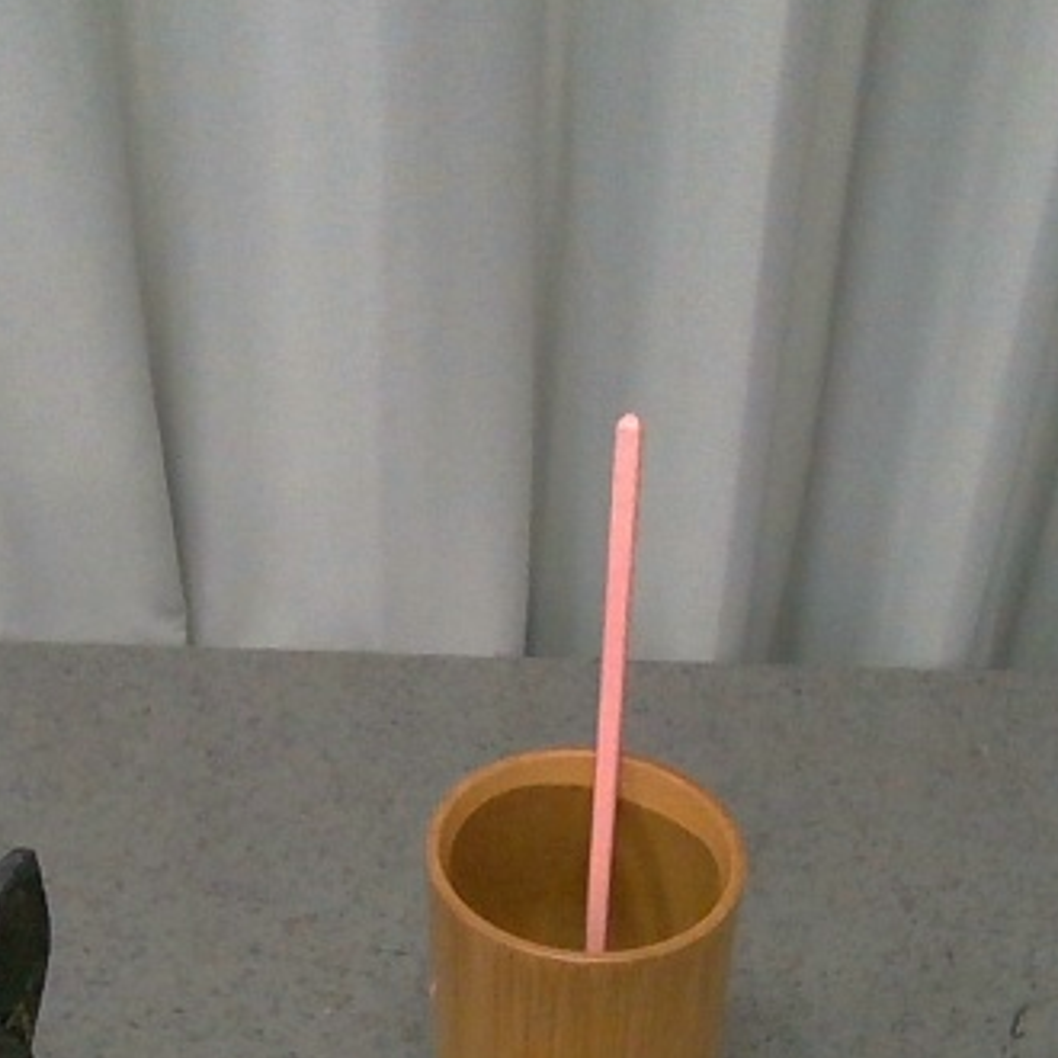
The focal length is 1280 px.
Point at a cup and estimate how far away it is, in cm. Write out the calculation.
Position in the image: (575, 1056)
Edge pixels: (434, 1013), (722, 1013)
Apparent size = 722 - 434 = 288 px
Actual size ≈ 7.5 cm
Depth = focal length × actual size / apparent size = 1280 × 7.5 / 288 = 33.3 cm
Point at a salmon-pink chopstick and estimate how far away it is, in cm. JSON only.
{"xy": [629, 424], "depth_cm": 35.3}
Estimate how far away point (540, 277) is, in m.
0.570
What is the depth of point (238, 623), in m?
0.661
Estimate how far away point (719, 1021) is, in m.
0.337
